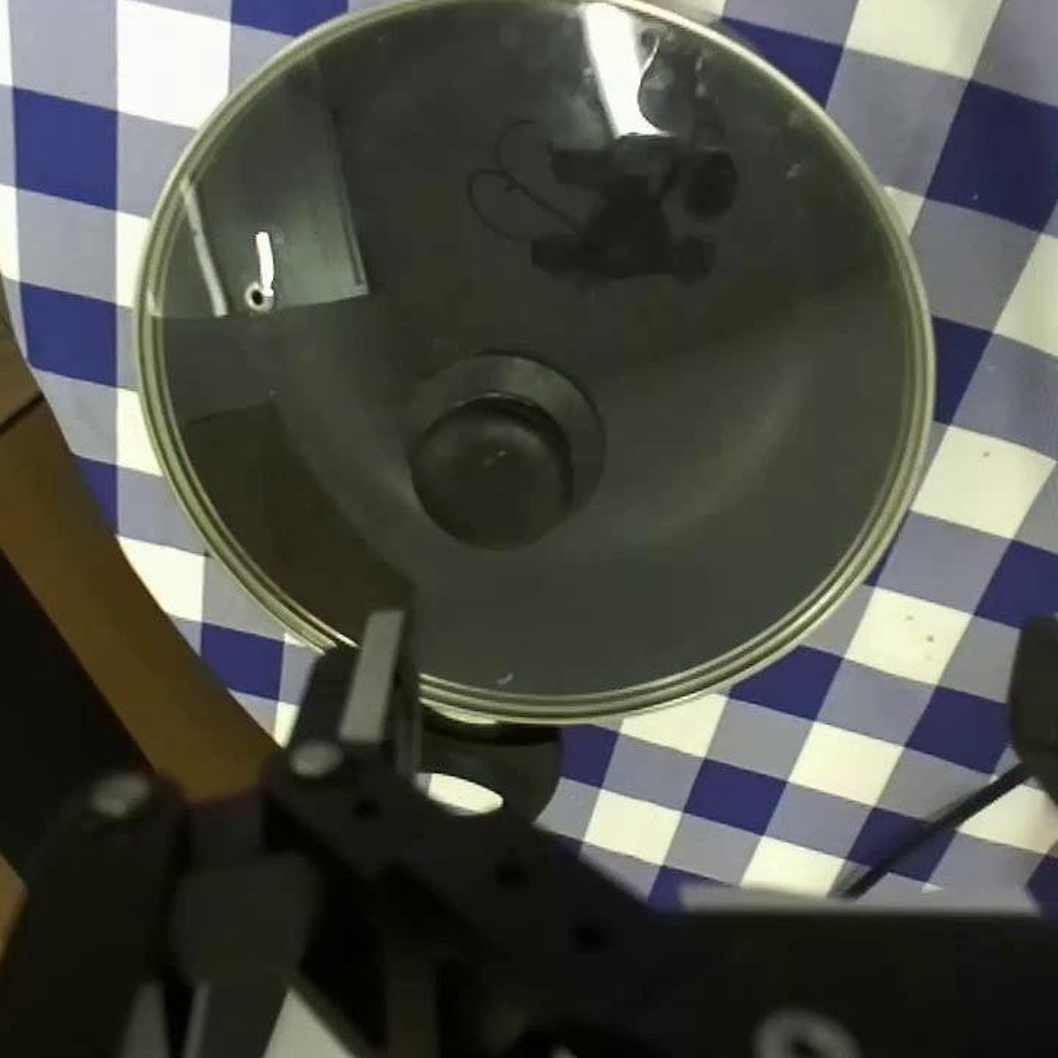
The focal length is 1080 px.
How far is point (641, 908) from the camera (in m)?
0.088
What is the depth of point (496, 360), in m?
0.302
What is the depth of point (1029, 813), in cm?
51.1
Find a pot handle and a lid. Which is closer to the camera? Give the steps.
Pot handle: at (514, 770), depth ≈ 41.1 cm
Lid: at (742, 453), depth ≈ 33.0 cm
Depths: 33.0 < 41.1
Closer to the camera: lid
